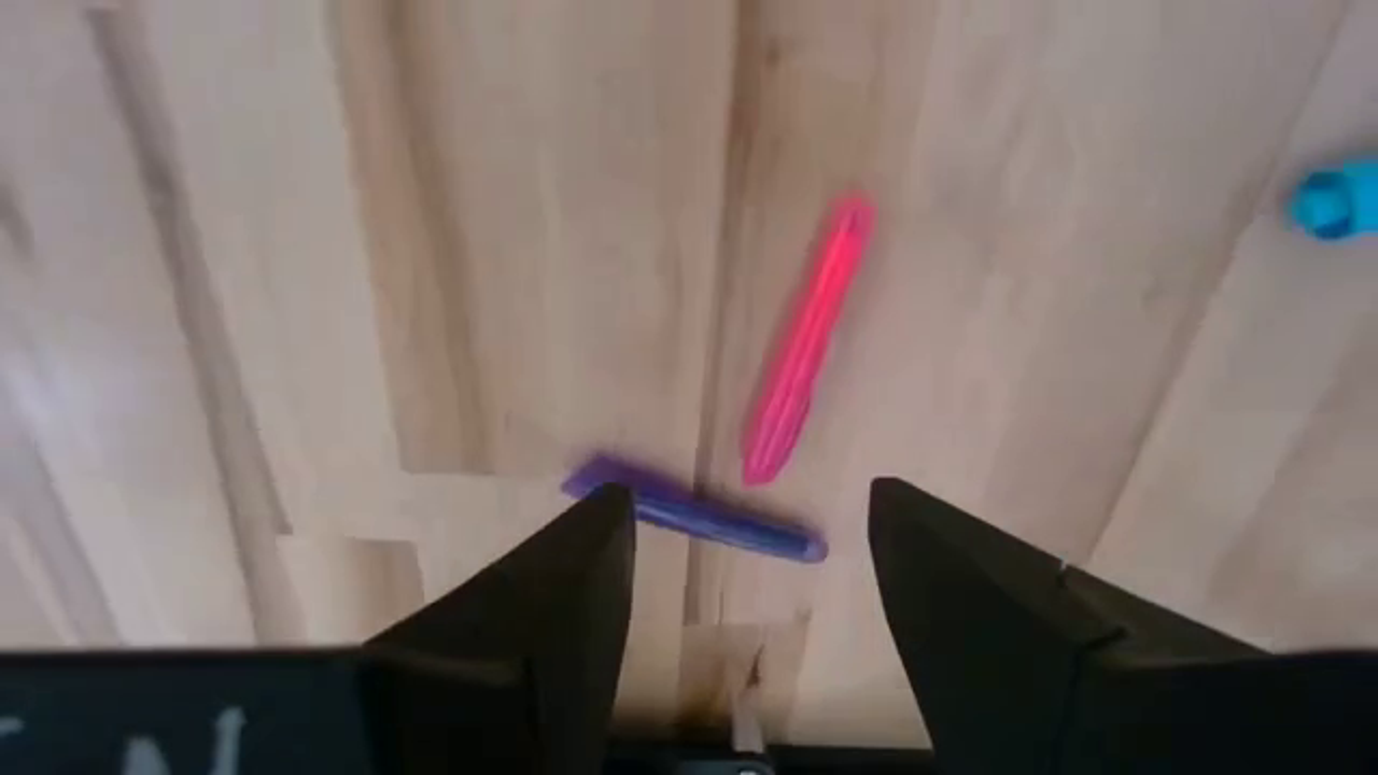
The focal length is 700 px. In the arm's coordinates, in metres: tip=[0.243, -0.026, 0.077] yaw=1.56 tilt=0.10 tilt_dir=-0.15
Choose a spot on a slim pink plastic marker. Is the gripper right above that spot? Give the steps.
Slim pink plastic marker: pixel (786, 388)
Spot straight below the gripper: (737, 316)
Offset right in the picture: about 0.014 m
Offset up in the picture: about -0.021 m
Picture right, in the arm's axes = (cos(yaw), sin(yaw)) = (cos(1.56), sin(1.56)) = (0.011, 1.000)
Picture up, in the arm's axes = (-sin(yaw), cos(yaw)) = (-1.000, 0.011)
Move = offset right * picture right + offset up * picture up = 0.014 * (0.011, 1.000) + (-0.021) * (-1.000, 0.011) = (0.021, 0.014) m
Goal = tip + move = (0.243, -0.026) + (0.021, 0.014) = (0.264, -0.012) m
Distance to move = sqrt(0.021^2 + 0.014^2) = 0.025 m
Lined up (within 0.02 m)? 0.025 >= 0.02, so no
